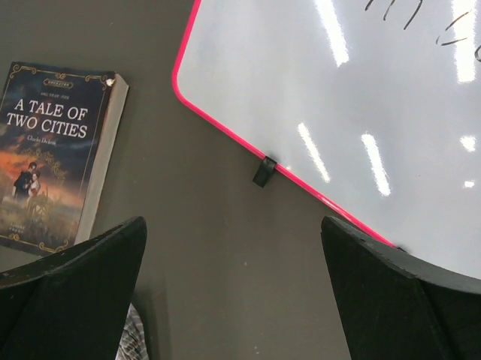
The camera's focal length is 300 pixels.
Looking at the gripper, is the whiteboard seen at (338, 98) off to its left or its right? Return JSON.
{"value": "right"}
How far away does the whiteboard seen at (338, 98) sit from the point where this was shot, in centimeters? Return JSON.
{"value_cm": 24}
